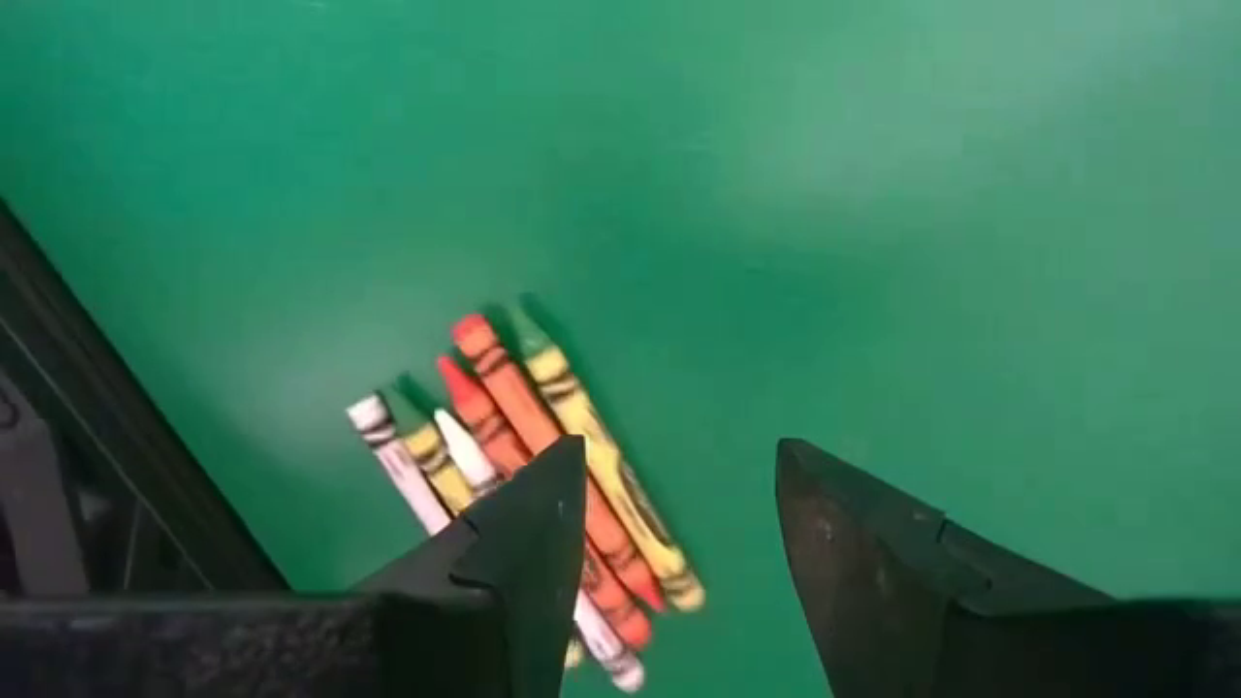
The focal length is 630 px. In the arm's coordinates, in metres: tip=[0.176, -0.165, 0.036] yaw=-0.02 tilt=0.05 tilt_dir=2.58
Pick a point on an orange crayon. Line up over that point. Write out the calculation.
Orange crayon: at (536, 427)
Spot straight below the gripper: (677, 375)
Error right in the image: about -0.034 m
Error up in the image: about -0.011 m
Image right, in the arm's axes = (cos(yaw), sin(yaw)) = (cos(-0.02), sin(-0.02)) = (1.000, -0.020)
Image up, in the arm's axes = (-sin(yaw), cos(yaw)) = (0.020, 1.000)
Move = error right * image right + error up * image up = -0.034 * (1.000, -0.020) + (-0.011) * (0.020, 1.000) = (-0.034, -0.010) m
Target = tip + move = (0.176, -0.165) + (-0.034, -0.010) = (0.142, -0.175) m
Length of the move = sqrt((-0.034)^2 + (-0.010)^2) = 0.035 m
Already lined up (within 0.02 m)? 0.035 >= 0.02, so no
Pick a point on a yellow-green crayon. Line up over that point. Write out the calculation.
Yellow-green crayon: at (563, 390)
Spot straight below the gripper: (677, 375)
Error right in the image: about -0.027 m
Error up in the image: about -0.002 m
Image right, in the arm's axes = (cos(yaw), sin(yaw)) = (cos(-0.02), sin(-0.02)) = (1.000, -0.020)
Image up, in the arm's axes = (-sin(yaw), cos(yaw)) = (0.020, 1.000)
Move = error right * image right + error up * image up = -0.027 * (1.000, -0.020) + (-0.002) * (0.020, 1.000) = (-0.027, -0.001) m
Target = tip + move = (0.176, -0.165) + (-0.027, -0.001) = (0.149, -0.166) m
Length of the move = sqrt((-0.027)^2 + (-0.001)^2) = 0.027 m
Already lined up (within 0.02 m)? 0.027 >= 0.02, so no
